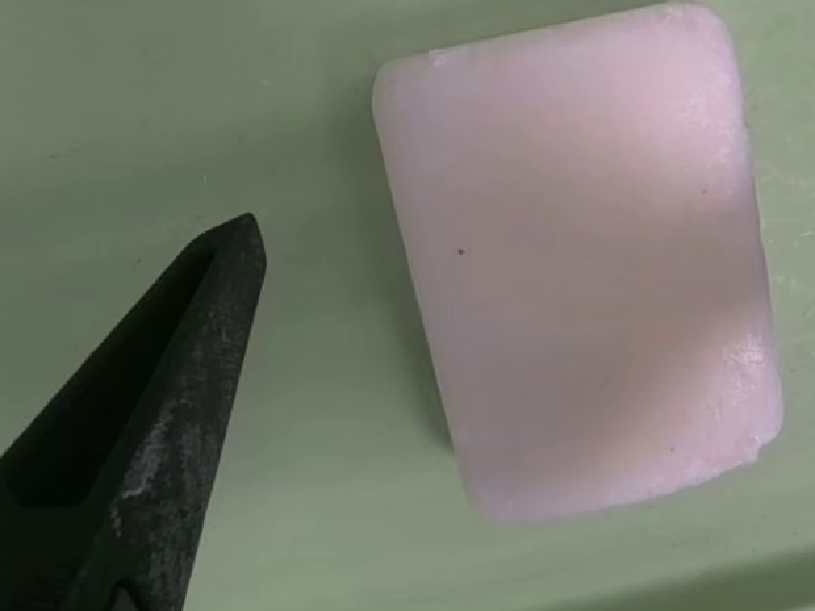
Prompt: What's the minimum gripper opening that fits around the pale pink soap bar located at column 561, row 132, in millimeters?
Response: Looks like 58 mm.

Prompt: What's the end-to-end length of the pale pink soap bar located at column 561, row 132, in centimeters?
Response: I'd put the pale pink soap bar located at column 561, row 132 at 8.3 cm.

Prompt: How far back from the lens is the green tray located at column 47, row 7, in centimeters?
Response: Approximately 15.3 cm.

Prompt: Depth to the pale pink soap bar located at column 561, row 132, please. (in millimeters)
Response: Maybe 136 mm.

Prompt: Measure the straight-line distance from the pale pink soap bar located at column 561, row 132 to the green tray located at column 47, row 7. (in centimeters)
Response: That's roughly 9.7 cm.

